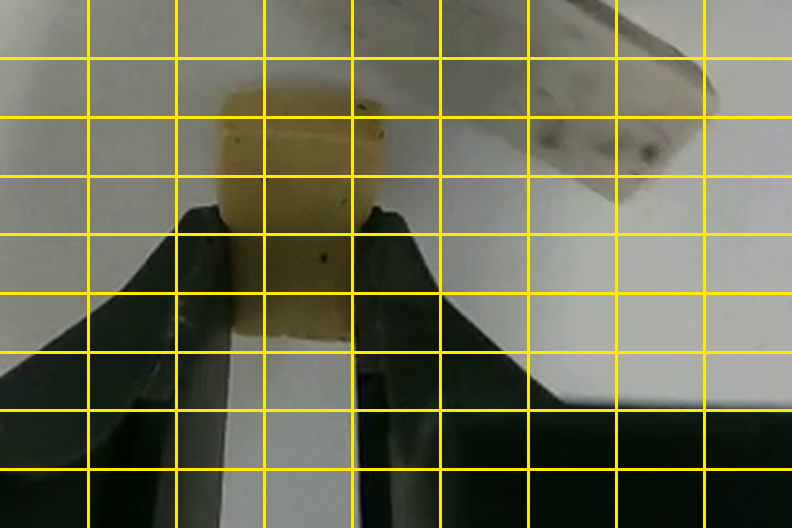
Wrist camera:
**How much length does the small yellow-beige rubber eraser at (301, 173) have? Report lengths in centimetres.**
3.5cm

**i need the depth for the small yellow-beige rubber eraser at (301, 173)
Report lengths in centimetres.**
13.4cm

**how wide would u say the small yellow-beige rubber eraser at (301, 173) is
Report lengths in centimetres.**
2.0cm

